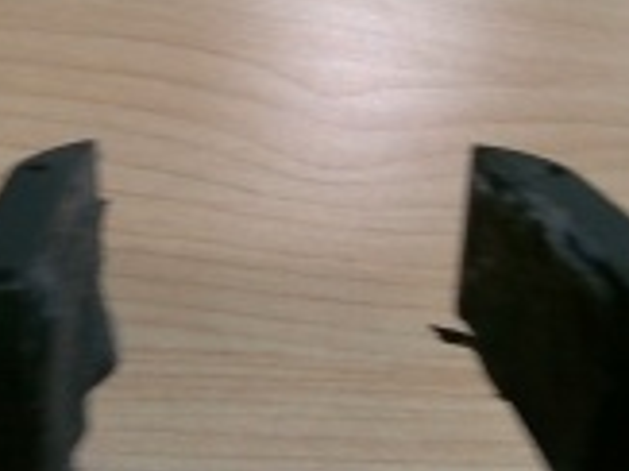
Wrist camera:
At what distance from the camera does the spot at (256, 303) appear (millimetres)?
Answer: The estimated depth of the spot at (256, 303) from the camera is 155 millimetres.
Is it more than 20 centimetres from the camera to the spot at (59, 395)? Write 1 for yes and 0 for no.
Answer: 0
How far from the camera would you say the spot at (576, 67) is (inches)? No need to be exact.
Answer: In camera coordinates, the spot at (576, 67) has a depth of 9 inches.
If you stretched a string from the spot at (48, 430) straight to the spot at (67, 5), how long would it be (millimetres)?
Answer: The Euclidean distance from the spot at (48, 430) to the spot at (67, 5) measures 154 millimetres.
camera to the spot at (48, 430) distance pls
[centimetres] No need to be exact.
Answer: The spot at (48, 430) appears at a camera distance of 8 centimetres.
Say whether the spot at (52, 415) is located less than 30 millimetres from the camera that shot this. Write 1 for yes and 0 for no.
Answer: 0
